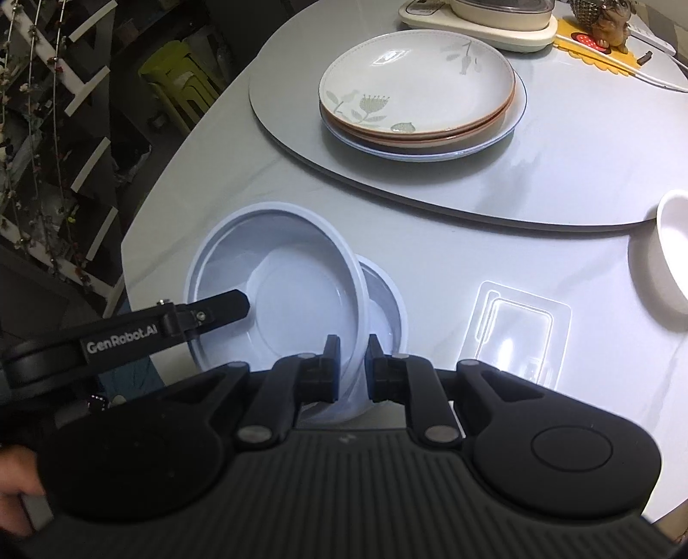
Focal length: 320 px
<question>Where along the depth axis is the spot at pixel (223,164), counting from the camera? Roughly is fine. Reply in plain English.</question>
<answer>Close to 384 mm.</answer>
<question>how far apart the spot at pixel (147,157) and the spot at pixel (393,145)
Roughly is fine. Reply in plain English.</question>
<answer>Approximately 2179 mm.</answer>
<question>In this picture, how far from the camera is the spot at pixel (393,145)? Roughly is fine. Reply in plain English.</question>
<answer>That's 230 mm.</answer>
